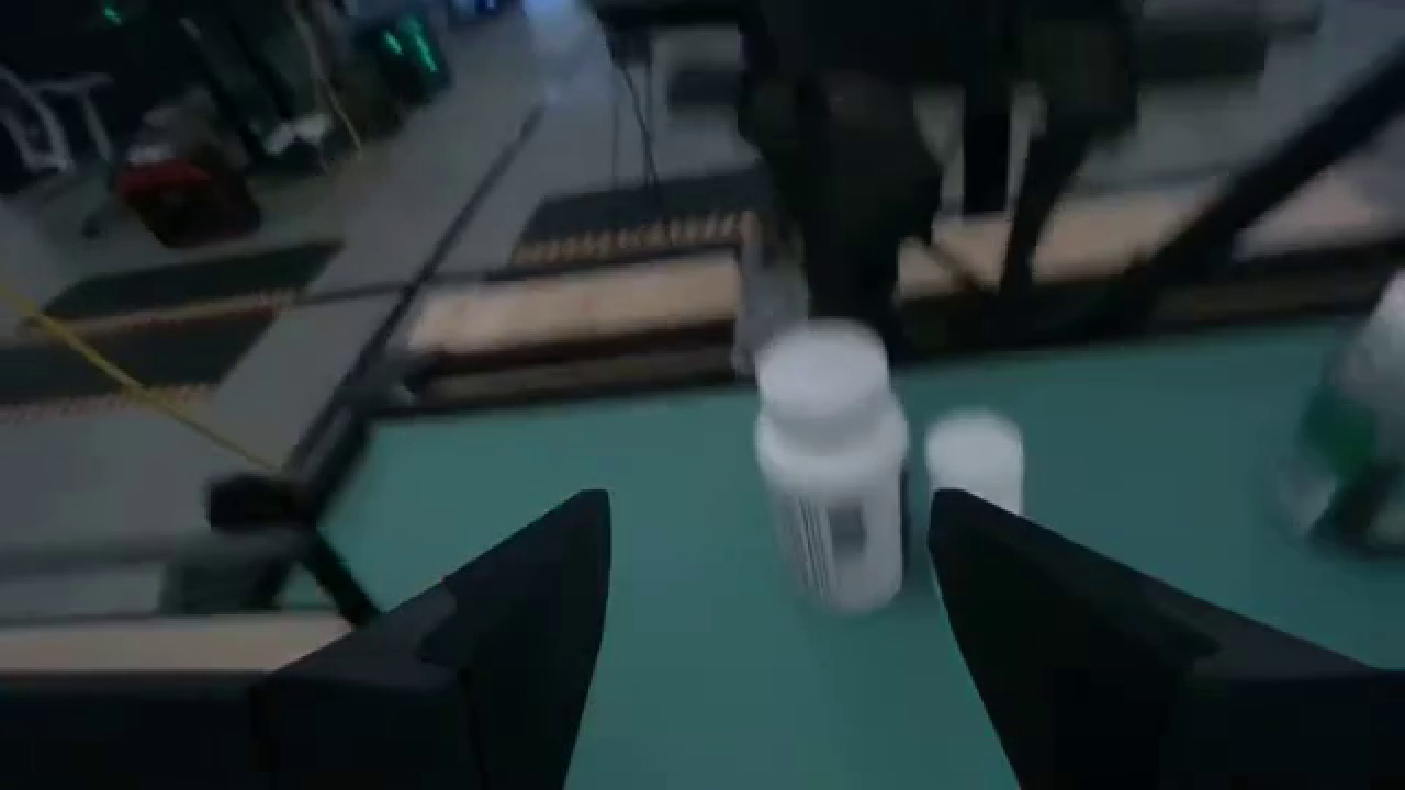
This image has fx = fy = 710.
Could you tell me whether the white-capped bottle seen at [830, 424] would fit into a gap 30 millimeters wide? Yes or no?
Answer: No.
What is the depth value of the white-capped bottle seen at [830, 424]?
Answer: 271 millimeters.
